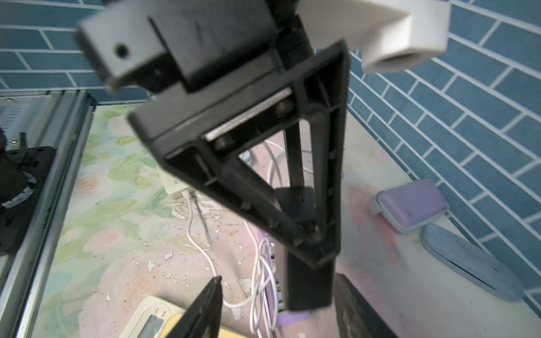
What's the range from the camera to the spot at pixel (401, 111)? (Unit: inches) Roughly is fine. 19
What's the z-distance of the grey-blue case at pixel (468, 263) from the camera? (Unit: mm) 339
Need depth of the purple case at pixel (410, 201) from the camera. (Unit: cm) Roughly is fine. 38
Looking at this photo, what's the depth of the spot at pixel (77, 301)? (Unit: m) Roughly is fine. 0.25
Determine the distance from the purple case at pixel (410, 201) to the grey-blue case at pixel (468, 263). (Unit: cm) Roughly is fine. 13
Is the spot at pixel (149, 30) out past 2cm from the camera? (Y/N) Y
